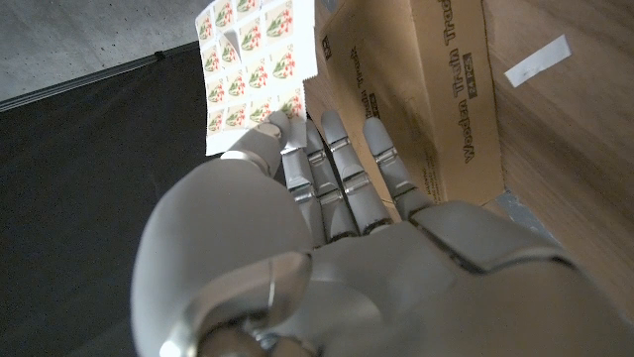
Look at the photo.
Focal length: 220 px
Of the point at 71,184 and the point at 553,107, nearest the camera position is the point at 553,107.
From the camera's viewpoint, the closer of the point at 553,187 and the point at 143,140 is the point at 553,187.
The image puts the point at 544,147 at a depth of 6.5 in.
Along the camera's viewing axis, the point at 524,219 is 7.6 in out.
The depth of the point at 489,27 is 6.7 in.
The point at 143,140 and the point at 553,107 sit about 27.2 in from each other.
